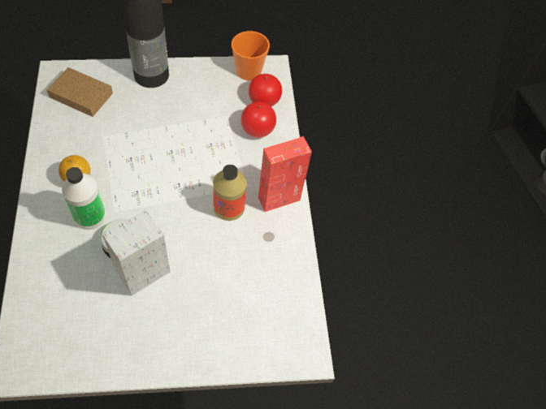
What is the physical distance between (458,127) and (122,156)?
1713 mm

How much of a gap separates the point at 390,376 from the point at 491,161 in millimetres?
1050

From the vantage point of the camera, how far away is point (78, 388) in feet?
3.41

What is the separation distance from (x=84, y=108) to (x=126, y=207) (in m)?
0.28

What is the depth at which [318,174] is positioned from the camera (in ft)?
7.80

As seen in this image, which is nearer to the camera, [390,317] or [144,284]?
[144,284]

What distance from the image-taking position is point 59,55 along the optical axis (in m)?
2.61

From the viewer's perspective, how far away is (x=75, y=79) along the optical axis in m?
1.38

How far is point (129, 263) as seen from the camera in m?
1.03

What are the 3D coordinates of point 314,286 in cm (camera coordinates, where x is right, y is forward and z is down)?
(8.3, 118.1, 16.5)

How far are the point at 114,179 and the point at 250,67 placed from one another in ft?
1.41

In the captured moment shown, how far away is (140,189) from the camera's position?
4.155 ft

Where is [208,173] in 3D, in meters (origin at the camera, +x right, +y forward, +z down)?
(-0.146, 1.302, -0.071)

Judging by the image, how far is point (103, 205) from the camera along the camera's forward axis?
1.20 meters

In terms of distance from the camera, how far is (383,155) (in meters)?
2.45

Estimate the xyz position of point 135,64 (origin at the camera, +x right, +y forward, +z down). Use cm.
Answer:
(-32.8, 136.4, -33.3)

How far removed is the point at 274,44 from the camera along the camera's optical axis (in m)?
2.74

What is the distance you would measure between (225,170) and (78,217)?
0.32 meters

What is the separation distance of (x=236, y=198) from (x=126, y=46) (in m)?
1.77
